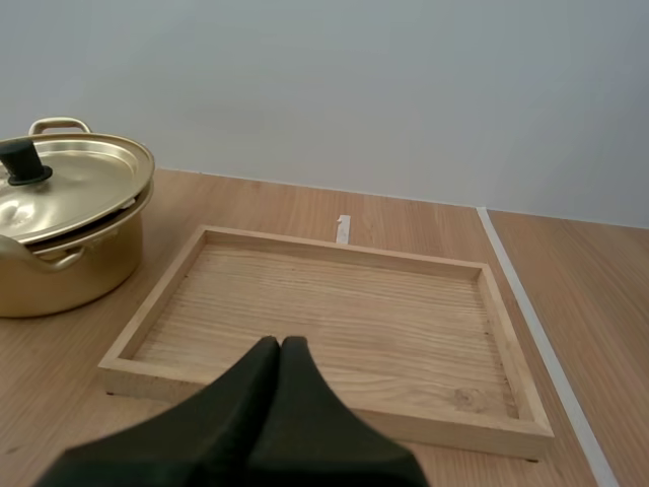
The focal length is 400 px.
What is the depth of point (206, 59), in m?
0.415
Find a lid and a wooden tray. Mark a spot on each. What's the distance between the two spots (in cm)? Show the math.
Lid: pixel (66, 180), depth: about 28.6 cm
Wooden tray: pixel (413, 342), depth: about 28.5 cm
Gap across the image: about 27.9 cm
Depth gap = 28.6 - 28.5 = 0.1 cm
Straight-line distance = sqrt(gap across the image^2 + depth gap^2) = sqrt(27.9^2 + 0.1^2) = 27.9 cm
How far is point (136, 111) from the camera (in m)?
0.456
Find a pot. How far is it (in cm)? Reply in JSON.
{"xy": [71, 212], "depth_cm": 26.1}
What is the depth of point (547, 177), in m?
0.452
